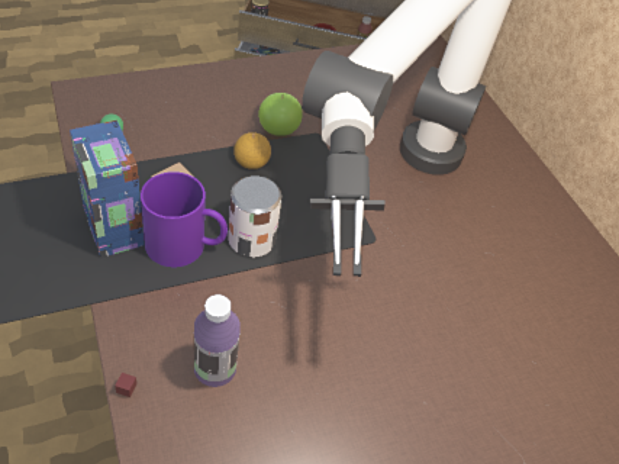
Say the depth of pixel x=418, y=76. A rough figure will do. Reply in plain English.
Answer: Along the camera's viewing axis, pixel x=418, y=76 is 55 in out.
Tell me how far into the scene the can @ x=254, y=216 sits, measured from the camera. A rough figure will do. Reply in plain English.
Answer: The can @ x=254, y=216 sits 38 in from the camera.
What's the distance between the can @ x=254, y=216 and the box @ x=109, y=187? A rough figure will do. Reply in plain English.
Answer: The vector from the can @ x=254, y=216 to the box @ x=109, y=187 has a length of 8 in.
